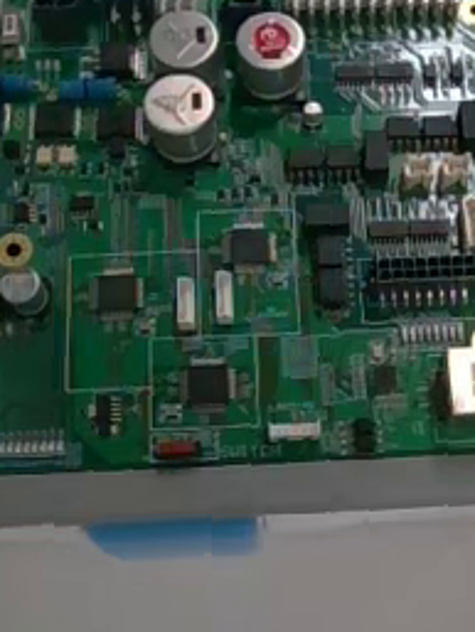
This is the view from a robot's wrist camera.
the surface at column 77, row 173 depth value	10.2 inches
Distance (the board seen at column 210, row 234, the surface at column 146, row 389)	1.7 inches
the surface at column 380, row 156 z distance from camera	9.8 inches
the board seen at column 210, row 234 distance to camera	9.9 inches
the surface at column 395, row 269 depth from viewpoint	9.3 inches
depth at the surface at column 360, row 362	9.3 inches
